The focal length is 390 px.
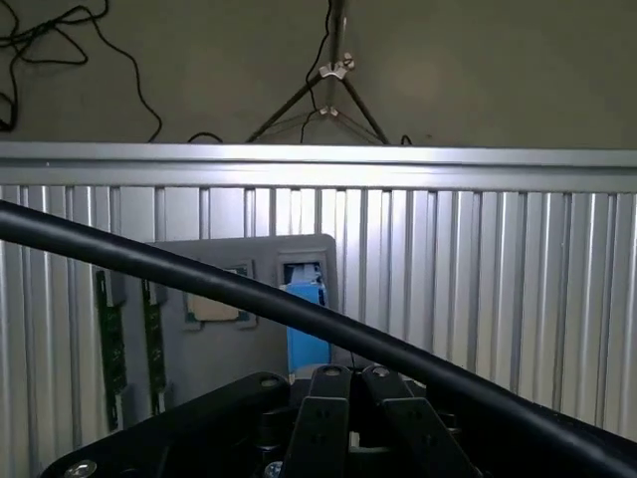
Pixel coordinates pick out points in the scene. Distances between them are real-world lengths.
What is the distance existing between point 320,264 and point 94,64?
4.019 ft

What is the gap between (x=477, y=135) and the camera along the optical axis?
3.902ft

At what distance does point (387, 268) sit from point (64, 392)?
311 millimetres

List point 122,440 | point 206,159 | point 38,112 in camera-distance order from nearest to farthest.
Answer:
point 122,440 → point 206,159 → point 38,112

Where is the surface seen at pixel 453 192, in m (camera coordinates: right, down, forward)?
(0.119, -0.045, 0.345)

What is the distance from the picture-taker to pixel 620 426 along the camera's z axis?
355 mm

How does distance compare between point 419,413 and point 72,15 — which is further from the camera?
point 72,15

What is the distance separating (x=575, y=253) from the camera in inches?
13.71

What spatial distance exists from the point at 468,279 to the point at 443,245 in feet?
0.12

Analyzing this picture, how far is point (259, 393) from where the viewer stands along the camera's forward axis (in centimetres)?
10.1

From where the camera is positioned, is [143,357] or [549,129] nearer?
[143,357]

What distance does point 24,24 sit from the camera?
45.57 inches

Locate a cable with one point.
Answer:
(199, 285)

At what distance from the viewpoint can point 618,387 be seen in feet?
1.16

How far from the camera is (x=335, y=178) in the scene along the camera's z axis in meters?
0.34

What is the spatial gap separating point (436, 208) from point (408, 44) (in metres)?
1.03

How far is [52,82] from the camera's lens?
3.812 feet

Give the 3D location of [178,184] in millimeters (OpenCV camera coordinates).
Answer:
(-122, -51, 341)
